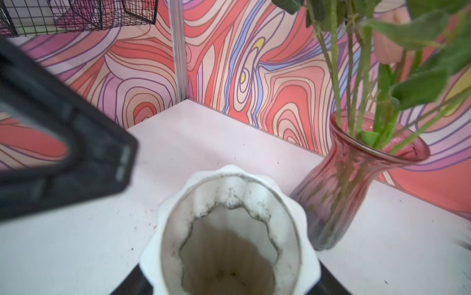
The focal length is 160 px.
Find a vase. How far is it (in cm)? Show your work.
Location: (252, 259)
Edge pixels: (155, 230), (306, 230)
Span in the image = 306 - 155 = 151 px
Actual span ~ 6.6 cm
Distance from the camera = focal length * actual span / span in the image = 160 * 6.6 / 151 = 7.0 cm
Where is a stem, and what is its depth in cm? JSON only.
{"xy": [332, 22], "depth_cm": 16.7}
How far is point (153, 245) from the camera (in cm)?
6.8
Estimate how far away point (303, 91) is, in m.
0.478
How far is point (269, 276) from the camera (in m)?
0.069
